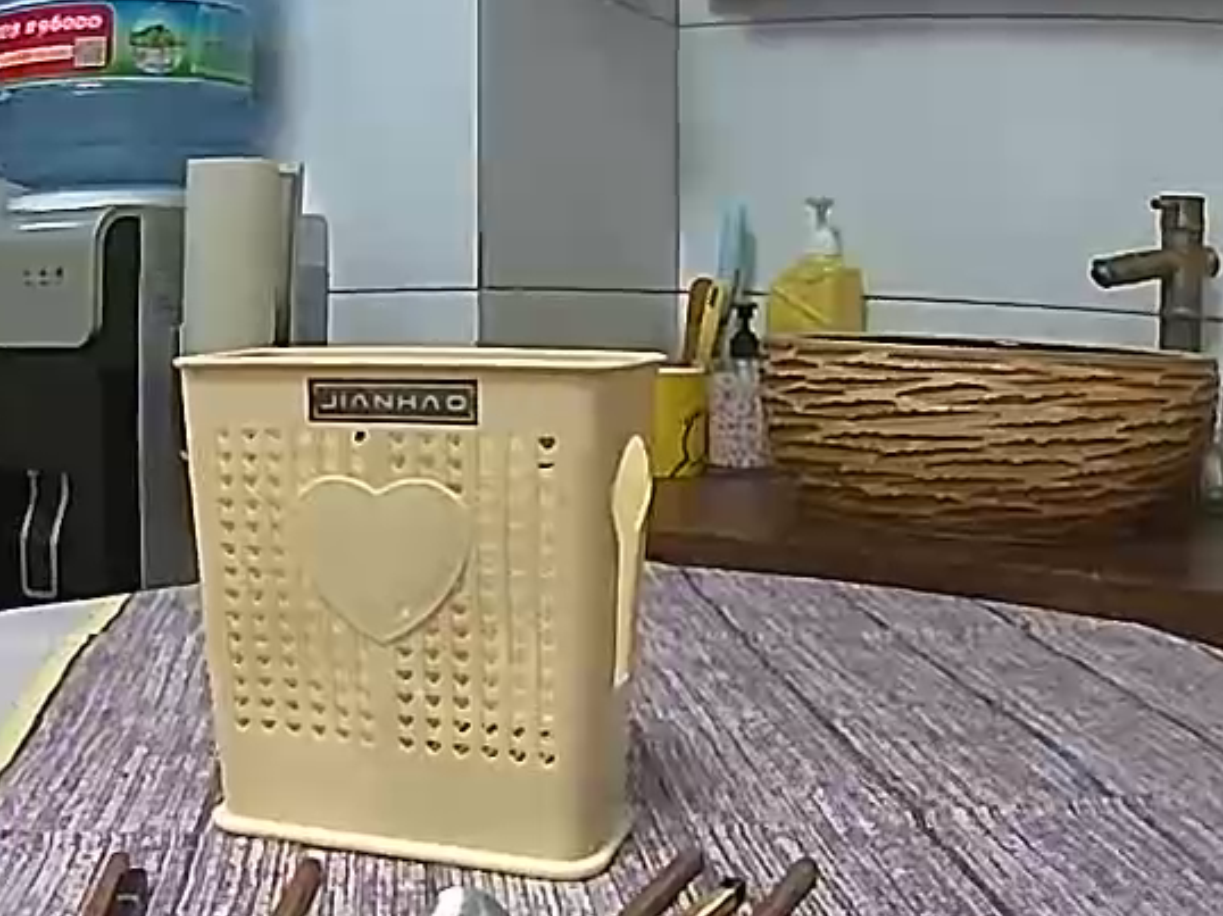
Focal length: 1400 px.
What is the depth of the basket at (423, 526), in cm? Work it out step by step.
Real span ≈ 13.6 cm
Opposite edges: (202, 602), (632, 616)
Apparent span = √((632 − 202)² + (616 − 602)²) = 430 px
Depth = focal length × real span ÷ apparent span = 1400 × 13.6 ÷ 430 = 44.3 cm
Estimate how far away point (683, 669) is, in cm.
65.6
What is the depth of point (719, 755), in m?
0.53
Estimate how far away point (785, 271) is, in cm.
142.4
